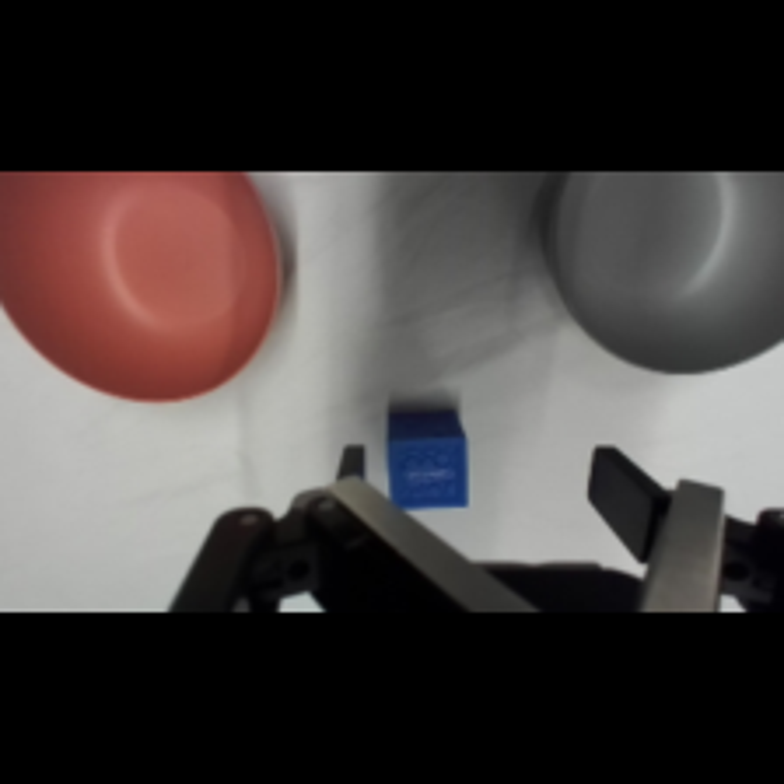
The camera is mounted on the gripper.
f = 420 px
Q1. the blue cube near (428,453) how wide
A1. 2.2 in.

